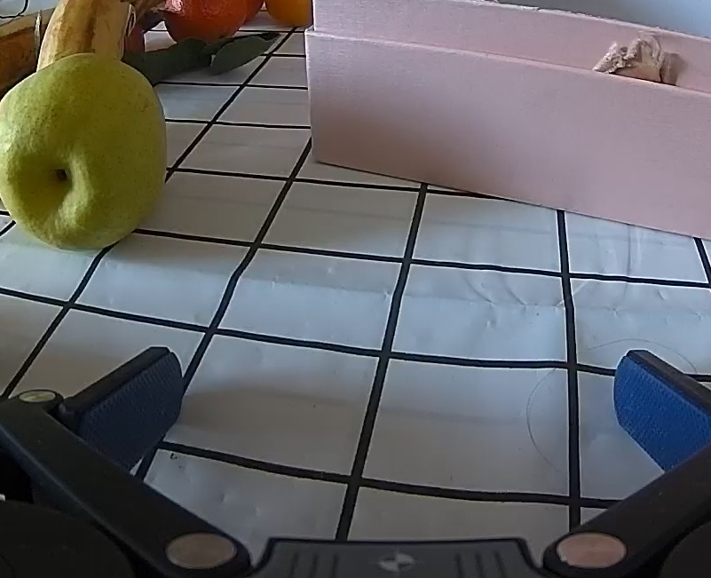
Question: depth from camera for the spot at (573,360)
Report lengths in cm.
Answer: I'd say 16.3 centimetres.

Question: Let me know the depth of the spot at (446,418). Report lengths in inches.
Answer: 6.0 inches, roughly.

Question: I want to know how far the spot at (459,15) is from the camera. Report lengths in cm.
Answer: I'd estimate 18.6 centimetres.

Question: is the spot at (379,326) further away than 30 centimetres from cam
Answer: no

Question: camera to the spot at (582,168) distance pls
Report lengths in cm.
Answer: Its depth is about 19.9 centimetres.

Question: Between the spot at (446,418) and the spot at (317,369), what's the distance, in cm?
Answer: Straight line: 3.5 centimetres.

